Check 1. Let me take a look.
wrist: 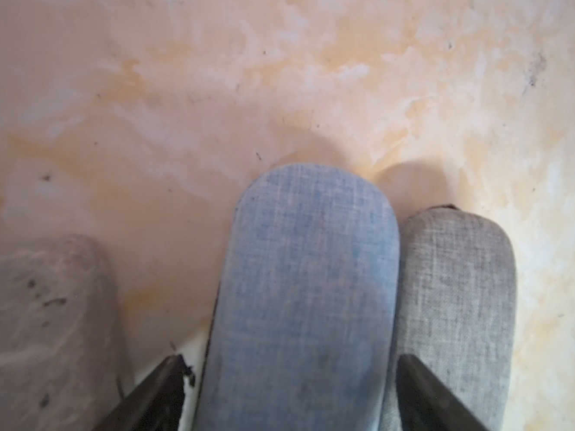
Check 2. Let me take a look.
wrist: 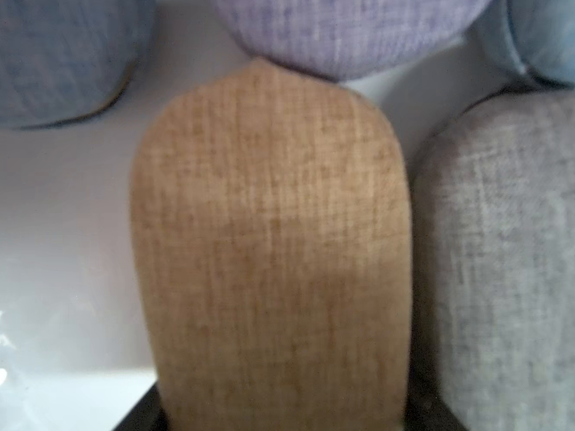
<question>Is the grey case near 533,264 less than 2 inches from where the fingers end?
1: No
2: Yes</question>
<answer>1</answer>
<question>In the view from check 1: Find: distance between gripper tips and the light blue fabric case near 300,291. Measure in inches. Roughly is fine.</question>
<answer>1 inch</answer>
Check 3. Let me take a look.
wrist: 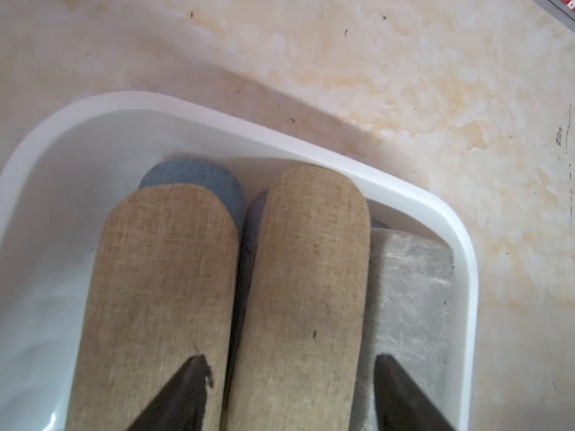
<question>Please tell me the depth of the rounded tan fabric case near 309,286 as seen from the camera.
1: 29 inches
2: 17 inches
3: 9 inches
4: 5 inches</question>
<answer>4</answer>
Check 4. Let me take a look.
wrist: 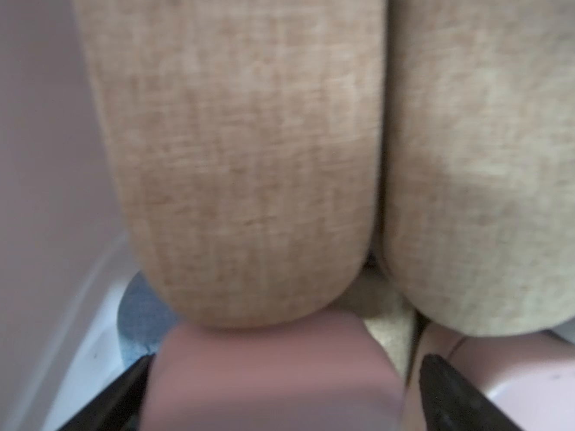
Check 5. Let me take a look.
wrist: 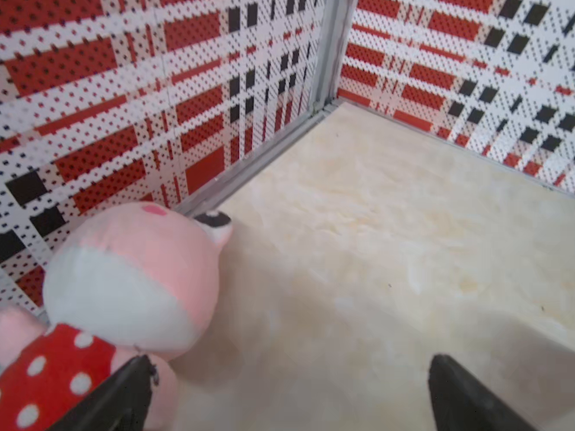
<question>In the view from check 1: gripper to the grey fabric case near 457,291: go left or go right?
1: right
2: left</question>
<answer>1</answer>
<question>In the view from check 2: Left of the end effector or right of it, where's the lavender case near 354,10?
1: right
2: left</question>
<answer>1</answer>
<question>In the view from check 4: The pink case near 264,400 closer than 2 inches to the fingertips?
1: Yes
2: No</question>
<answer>1</answer>
